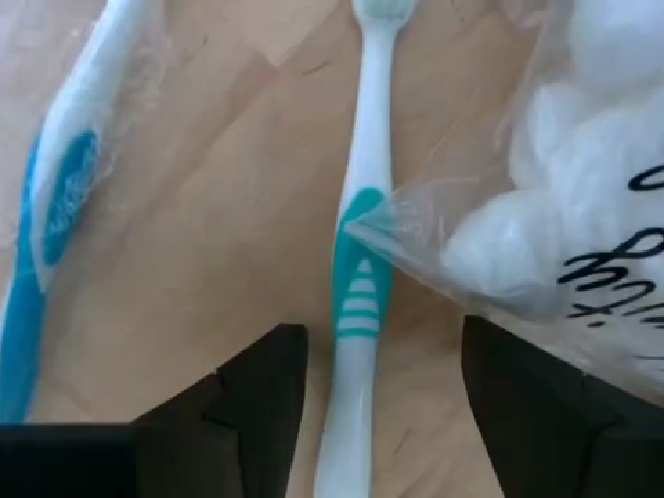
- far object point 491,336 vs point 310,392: point 310,392
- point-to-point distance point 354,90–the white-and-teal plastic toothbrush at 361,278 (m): 0.042
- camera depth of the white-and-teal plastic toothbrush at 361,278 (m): 0.101
